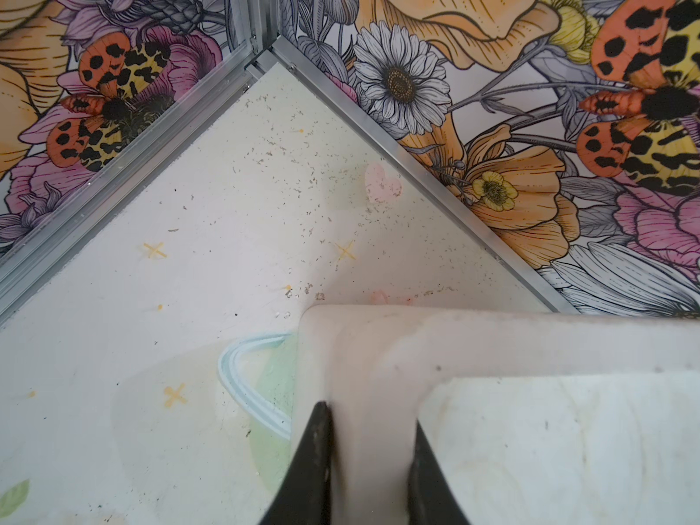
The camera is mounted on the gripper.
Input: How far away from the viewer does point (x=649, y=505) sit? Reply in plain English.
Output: 137 mm from the camera.
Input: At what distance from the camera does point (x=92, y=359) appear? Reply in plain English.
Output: Estimated at 289 mm.
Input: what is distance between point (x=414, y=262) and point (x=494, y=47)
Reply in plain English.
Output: I'd say 212 mm.
